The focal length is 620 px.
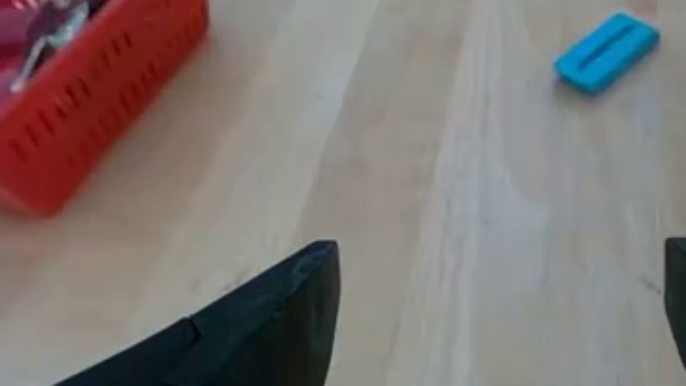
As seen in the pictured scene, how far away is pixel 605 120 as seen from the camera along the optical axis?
24.1 centimetres

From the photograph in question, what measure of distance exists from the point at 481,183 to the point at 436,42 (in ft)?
0.290

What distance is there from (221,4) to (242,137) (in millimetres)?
102

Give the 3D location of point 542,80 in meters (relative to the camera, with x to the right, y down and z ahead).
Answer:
(0.088, -0.050, 0.261)

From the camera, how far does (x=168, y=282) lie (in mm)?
234

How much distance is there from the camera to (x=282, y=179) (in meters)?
0.254

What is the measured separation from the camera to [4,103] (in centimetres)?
22.6

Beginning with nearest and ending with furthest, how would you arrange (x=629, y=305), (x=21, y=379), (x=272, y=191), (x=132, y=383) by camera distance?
(x=132, y=383), (x=629, y=305), (x=21, y=379), (x=272, y=191)

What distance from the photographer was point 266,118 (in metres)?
0.277

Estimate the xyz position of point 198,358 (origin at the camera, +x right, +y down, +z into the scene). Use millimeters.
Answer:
(-15, 17, 69)

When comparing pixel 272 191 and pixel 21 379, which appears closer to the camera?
pixel 21 379

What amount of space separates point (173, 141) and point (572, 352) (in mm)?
185

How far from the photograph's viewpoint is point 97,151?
27.4 cm

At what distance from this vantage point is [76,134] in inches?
10.23

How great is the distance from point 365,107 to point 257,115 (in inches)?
1.90

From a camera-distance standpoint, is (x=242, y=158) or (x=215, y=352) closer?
(x=215, y=352)

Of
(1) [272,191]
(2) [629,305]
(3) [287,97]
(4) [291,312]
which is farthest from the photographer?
(3) [287,97]

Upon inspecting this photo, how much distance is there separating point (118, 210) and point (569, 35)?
8.30 inches

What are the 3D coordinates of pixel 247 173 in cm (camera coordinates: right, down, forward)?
(-3.7, -0.8, 25.9)

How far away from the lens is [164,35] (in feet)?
0.944

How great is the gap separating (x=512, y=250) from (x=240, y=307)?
0.150 metres

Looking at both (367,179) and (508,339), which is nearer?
(508,339)

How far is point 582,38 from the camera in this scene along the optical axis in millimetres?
258
